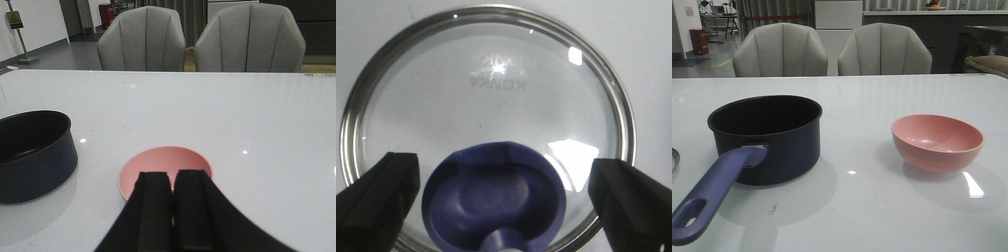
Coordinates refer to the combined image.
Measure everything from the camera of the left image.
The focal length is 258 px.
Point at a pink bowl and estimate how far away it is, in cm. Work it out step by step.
Location: (168, 160)
Edges: (118, 179), (204, 158)
Size in pixels = sqrt((204 - 118)^2 + (179 - 158)^2) = 89 px
True size ≈ 13.6 cm
Depth = focal length * true size / size in pixels = 258 * 13.6 / 89 = 39.4 cm
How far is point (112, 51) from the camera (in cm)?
135.6
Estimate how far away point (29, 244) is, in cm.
35.4
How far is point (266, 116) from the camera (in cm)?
60.6
